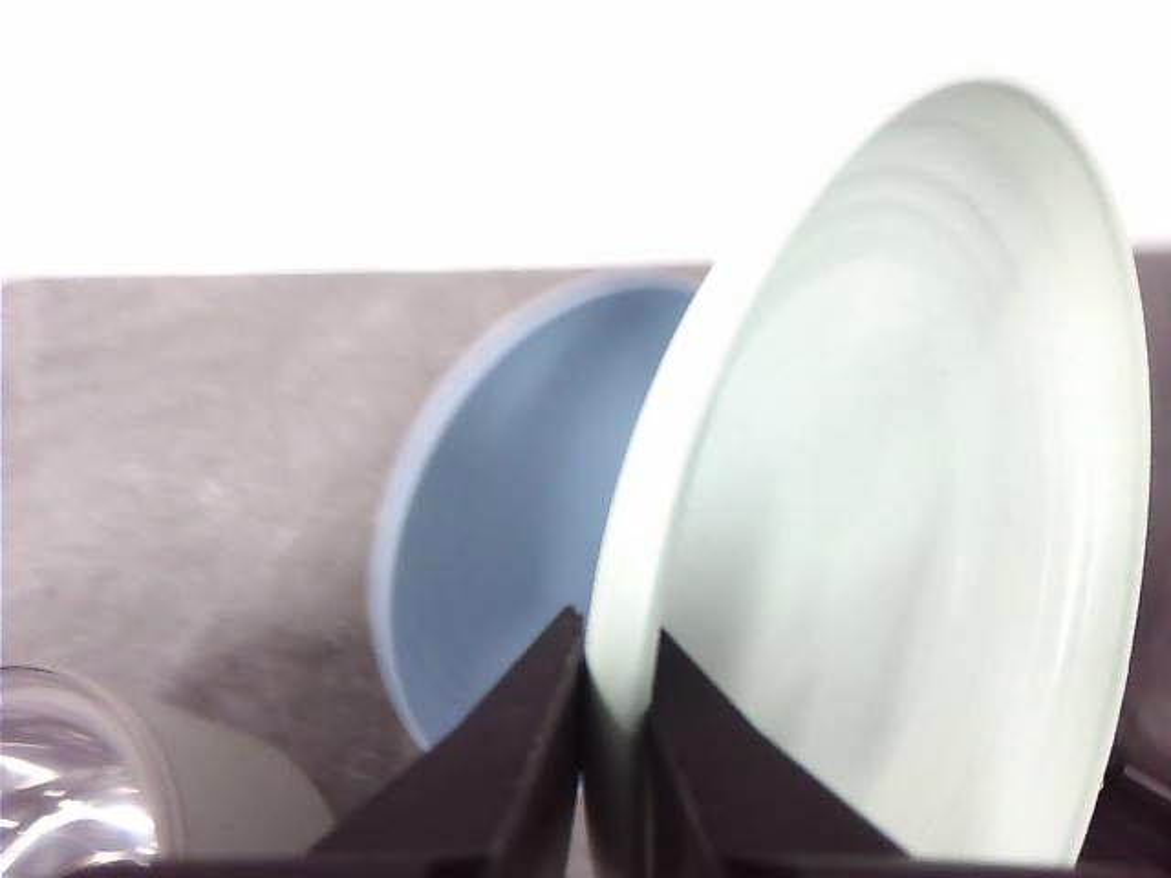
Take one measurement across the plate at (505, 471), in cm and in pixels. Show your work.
Physical size ≈ 16.6 cm
Edges: (419, 745), (576, 283)
Apparent size = √((576 − 419)² + (745 − 283)²) = 488 px
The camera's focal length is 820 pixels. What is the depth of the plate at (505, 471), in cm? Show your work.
Depth = focal length × physical size ÷ apparent size = 820 × 16.6 ÷ 488 = 27.9 cm
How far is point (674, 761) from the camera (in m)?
0.08
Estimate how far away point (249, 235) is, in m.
0.66
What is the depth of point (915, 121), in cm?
13.0
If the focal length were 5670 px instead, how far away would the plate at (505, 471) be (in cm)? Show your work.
Depth = focal length × physical size ÷ apparent size = 5670 × 16.6 ÷ 488 = 192.9 cm
